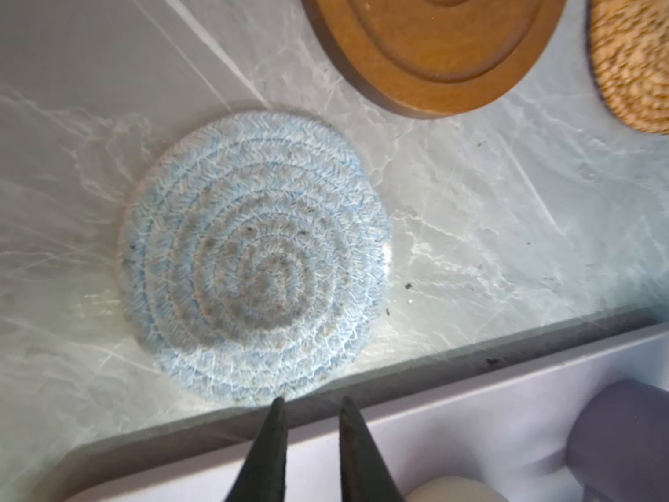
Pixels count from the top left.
> From this vantage point, how far off is the spot at pixel (319,247)? Answer in a sentence.
The spot at pixel (319,247) lies at roughly 11.8cm from the camera.
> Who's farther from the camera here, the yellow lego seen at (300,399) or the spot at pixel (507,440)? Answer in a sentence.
There isn't a yellow lego in this view.
> Which is farther out, the spot at pixel (391,397) or the pale blue crocheted coaster seen at (254,256)? Answer in a sentence.
Between the spot at pixel (391,397) and the pale blue crocheted coaster seen at (254,256), the more distant from the lens is the spot at pixel (391,397).
> what depth is the spot at pixel (380,225) at
Answer in a sentence.
The camera sees the spot at pixel (380,225) at a depth of 12.4cm.
